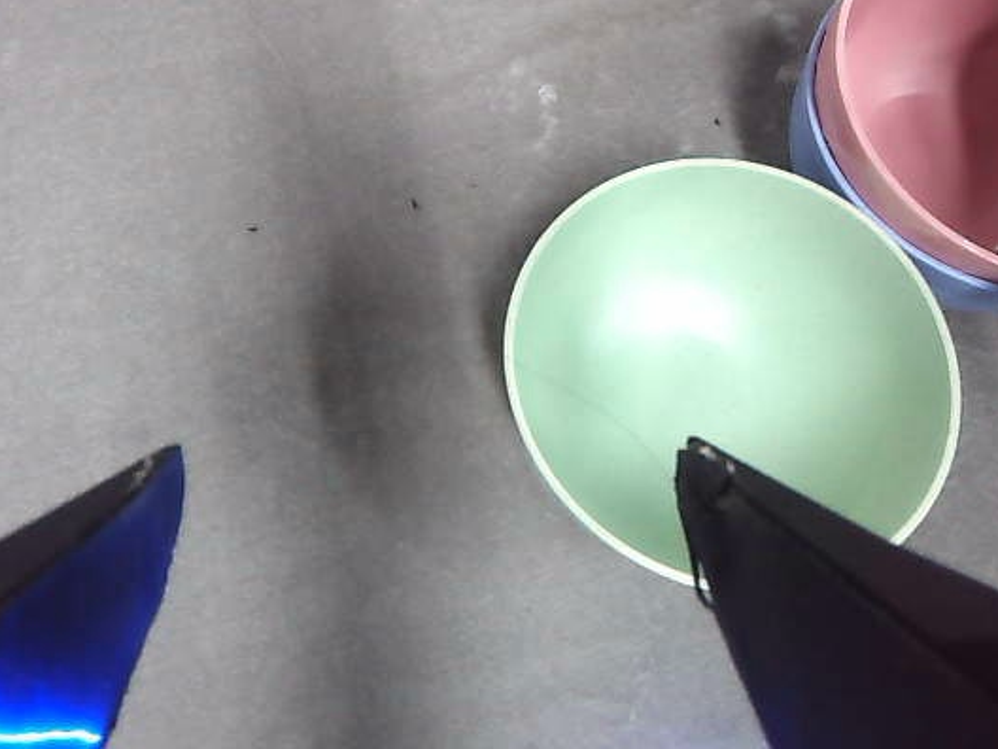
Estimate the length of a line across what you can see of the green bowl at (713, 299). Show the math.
True size ~ 14.1 cm
Opposite edges: (511, 404), (943, 320)
Apparent size = sqrt((943 - 511)**2 + (404 - 320)**2) = 440 px
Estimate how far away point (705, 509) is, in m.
0.121
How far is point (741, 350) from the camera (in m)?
0.347
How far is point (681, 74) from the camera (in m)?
0.417
